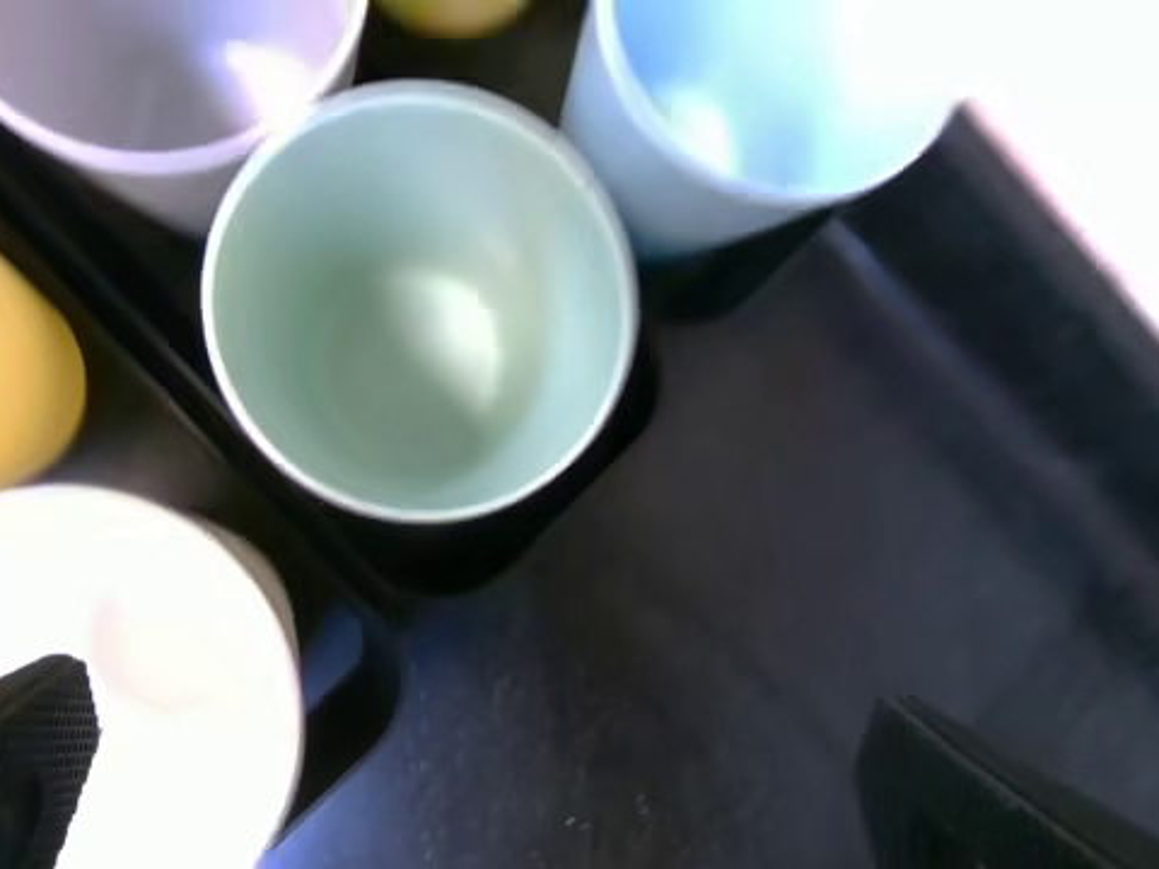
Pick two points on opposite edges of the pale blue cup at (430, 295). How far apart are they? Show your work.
True span ~ 7.2 cm
Edges: (242, 427), (595, 181)
Span in pixels = sqrt((595 - 242)**2 + (427 - 181)**2) = 430 px
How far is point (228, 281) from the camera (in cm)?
13.0
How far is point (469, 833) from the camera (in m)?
0.217
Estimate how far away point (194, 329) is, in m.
0.205
